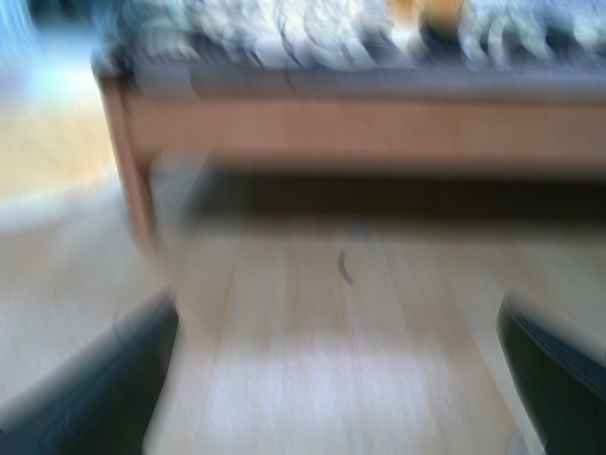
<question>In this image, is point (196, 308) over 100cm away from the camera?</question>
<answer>Nope.</answer>
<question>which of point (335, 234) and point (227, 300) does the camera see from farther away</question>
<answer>point (335, 234)</answer>
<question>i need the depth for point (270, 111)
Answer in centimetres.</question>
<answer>83.5</answer>
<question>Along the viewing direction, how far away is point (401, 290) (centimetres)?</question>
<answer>90.2</answer>
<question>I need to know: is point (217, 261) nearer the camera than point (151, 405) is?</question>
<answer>Nope.</answer>
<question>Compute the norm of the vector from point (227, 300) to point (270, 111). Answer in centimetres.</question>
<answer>41.0</answer>
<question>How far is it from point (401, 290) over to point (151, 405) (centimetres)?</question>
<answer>86.1</answer>
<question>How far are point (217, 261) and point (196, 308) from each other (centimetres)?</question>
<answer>16.8</answer>
